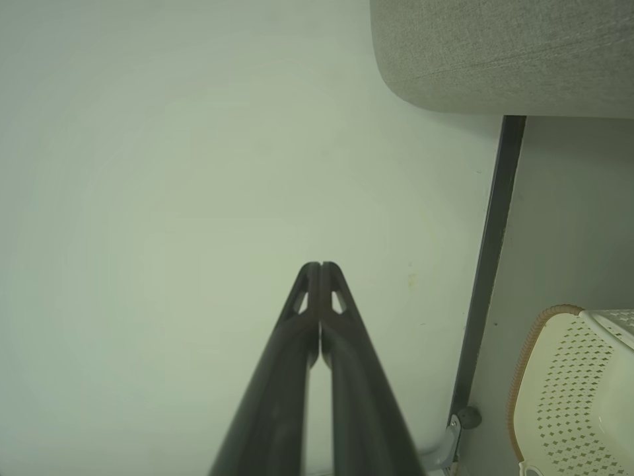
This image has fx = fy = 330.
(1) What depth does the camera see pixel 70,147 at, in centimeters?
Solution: 55.0 centimeters.
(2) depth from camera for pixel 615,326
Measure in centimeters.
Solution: 32.7 centimeters.
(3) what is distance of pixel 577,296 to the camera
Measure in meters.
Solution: 0.512 meters.
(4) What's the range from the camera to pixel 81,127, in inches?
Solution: 21.3 inches.
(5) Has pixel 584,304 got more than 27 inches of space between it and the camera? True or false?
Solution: False.
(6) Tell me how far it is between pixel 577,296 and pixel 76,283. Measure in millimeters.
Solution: 909 millimeters.
